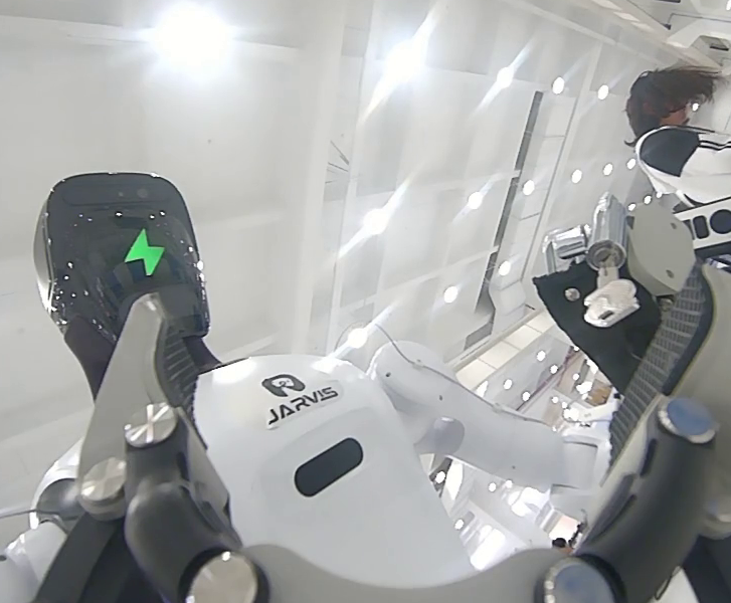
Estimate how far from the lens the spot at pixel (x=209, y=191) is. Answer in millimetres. About 4018 mm from the camera.
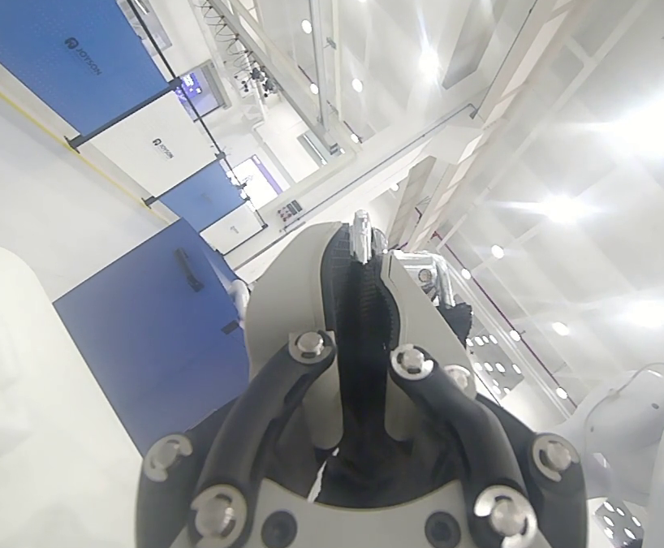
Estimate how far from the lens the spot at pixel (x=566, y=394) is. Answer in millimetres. About 6611 mm from the camera.
